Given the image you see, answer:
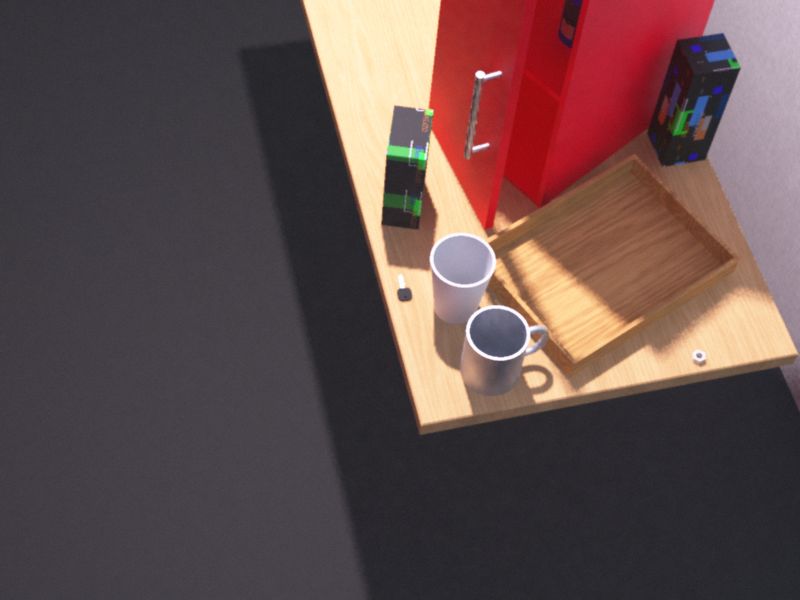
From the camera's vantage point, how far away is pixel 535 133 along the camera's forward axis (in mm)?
2082

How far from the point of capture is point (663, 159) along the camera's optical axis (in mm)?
2059

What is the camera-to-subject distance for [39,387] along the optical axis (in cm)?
263.3

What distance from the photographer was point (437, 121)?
80.52 inches

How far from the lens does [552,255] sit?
6.451 feet

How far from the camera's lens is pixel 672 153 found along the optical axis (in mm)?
2046

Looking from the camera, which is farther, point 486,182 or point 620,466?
point 620,466

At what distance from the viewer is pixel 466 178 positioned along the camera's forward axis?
1.99m

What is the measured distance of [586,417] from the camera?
8.739 ft

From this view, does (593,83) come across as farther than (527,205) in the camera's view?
No

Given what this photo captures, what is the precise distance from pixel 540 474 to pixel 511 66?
109.4 cm

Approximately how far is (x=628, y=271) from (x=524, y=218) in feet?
0.55

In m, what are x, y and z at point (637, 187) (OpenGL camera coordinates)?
(0.357, 0.169, -2.043)

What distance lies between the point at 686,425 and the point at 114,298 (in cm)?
117.1

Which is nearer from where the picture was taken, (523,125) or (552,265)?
(552,265)

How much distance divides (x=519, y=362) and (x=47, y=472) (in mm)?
1133

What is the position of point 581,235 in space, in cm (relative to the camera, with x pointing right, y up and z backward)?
(26.6, 9.4, -198.9)
